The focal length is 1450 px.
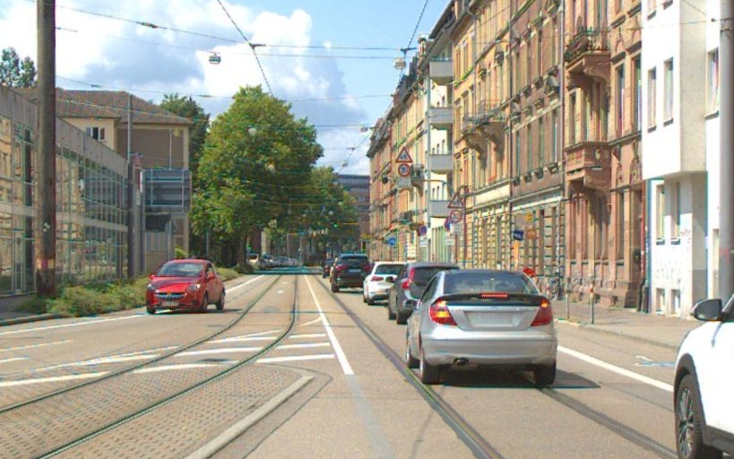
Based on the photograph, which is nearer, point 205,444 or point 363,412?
point 205,444

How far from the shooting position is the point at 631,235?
4255 cm

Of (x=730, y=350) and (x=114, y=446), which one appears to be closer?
(x=730, y=350)

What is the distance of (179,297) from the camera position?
4108 centimetres

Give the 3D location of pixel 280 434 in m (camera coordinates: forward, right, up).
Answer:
(12.88, -0.77, -1.74)

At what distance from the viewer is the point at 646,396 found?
1687cm

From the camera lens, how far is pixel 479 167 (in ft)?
257

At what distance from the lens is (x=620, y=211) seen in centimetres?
4438

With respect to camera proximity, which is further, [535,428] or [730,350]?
[535,428]

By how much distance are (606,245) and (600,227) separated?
127 centimetres

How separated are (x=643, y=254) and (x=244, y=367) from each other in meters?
21.7

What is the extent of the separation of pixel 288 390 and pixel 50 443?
193 inches

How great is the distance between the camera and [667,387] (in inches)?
719

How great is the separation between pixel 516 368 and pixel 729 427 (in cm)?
800

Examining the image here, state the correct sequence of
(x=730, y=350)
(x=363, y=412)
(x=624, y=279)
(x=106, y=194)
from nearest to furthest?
(x=730, y=350), (x=363, y=412), (x=624, y=279), (x=106, y=194)

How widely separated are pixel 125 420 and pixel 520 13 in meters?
51.1

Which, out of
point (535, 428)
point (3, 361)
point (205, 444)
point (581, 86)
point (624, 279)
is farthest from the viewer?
point (581, 86)

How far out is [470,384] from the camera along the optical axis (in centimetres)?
1829

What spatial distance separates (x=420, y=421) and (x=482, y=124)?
55133mm

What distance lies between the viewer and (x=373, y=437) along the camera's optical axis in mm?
12643

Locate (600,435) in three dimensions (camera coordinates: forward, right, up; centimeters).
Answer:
(1302, 211, -177)

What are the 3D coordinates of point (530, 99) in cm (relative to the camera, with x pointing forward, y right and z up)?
(6089, 685, 521)

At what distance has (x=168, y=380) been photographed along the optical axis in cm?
1821
